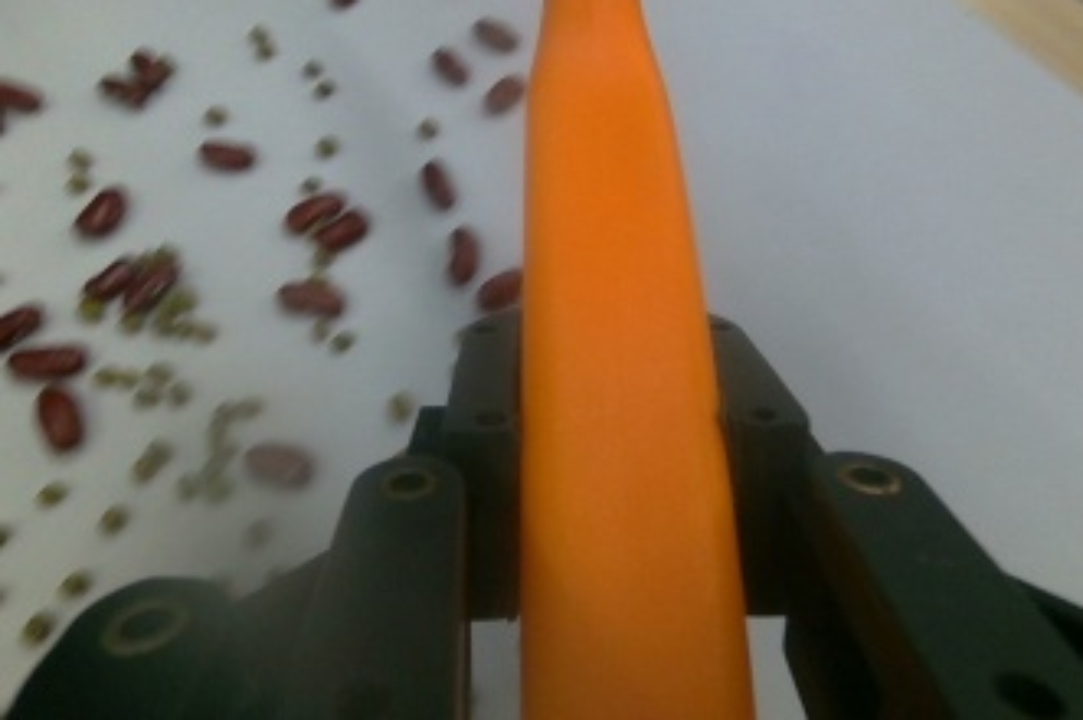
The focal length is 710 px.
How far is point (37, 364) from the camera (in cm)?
15.6
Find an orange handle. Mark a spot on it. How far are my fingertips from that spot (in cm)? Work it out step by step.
Where the fingertips would meet: at (591, 367), depth ≈ 11.2 cm
Orange handle: at (636, 646), depth ≈ 6.6 cm
Forward = object depth - fingertip depth = 6.6 - 11.2 = -4.6 cm
Right of the fingertips ≈ 0.1 cm
Down from the fingertips ≈ 2.3 cm
Straight-line distance = sqrt(forward^2 + right^2 + down^2) = sqrt((-4.6)^2 + 0.1^2 + 2.3^2) = 5.1 cm
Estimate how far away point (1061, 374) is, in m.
0.190
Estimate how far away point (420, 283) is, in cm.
18.3
